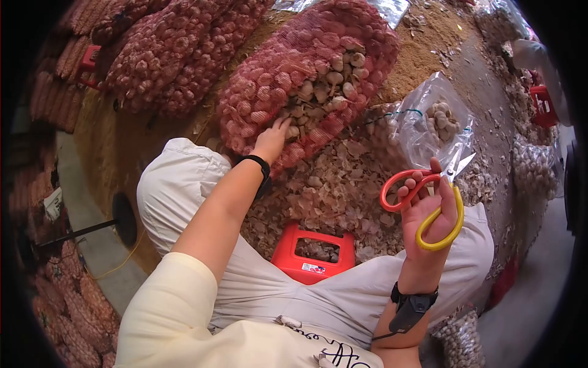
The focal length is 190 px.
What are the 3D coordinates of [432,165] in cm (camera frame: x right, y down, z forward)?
(20.9, -3.3, 22.4)

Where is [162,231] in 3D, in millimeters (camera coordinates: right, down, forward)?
(-266, 88, 311)

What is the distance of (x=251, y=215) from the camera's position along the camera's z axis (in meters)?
0.784

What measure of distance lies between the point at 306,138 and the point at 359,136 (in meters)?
0.218

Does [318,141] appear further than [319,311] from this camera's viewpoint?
Yes

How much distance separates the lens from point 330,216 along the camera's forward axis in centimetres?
71.0

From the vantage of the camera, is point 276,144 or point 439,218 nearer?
point 439,218

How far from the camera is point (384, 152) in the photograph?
0.565 metres

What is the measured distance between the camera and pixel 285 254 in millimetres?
520

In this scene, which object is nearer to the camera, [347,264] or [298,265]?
[298,265]

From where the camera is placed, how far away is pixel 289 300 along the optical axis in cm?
32.5

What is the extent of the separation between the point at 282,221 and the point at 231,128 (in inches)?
16.34

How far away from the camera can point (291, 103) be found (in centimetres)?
56.8

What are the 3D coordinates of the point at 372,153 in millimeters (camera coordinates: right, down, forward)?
(300, -130, 659)

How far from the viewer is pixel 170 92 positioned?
598mm

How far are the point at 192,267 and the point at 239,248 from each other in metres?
0.237

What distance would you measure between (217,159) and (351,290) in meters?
0.500

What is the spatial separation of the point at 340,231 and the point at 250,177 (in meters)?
0.467

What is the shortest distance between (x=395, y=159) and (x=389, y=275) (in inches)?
14.80

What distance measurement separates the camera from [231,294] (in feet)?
1.084

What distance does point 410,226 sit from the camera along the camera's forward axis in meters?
0.226

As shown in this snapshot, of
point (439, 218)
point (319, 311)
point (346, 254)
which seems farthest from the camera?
point (346, 254)

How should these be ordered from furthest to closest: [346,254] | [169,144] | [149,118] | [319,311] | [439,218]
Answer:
[149,118] → [346,254] → [169,144] → [319,311] → [439,218]
